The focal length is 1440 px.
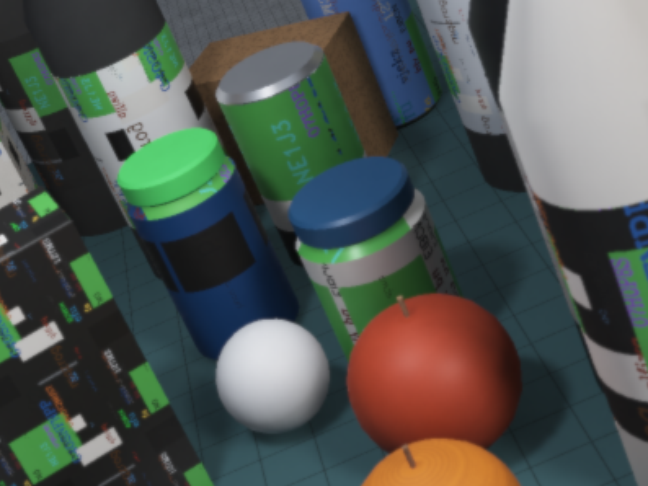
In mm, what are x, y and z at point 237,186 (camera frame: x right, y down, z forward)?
(-46, -30, 765)

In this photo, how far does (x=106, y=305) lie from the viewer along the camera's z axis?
0.653 m

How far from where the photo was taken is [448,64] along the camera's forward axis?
81.8 cm

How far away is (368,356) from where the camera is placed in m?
0.633

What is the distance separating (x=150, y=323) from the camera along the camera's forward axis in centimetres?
87.3

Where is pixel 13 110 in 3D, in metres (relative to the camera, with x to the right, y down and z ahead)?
(-0.210, -0.090, 0.971)

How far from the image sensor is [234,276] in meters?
0.769

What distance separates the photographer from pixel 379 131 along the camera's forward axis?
938 mm

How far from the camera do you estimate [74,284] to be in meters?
0.643

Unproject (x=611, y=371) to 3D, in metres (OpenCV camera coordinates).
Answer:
(0.109, 0.048, 0.550)

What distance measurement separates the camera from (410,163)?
924 mm

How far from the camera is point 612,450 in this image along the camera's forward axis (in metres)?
0.625
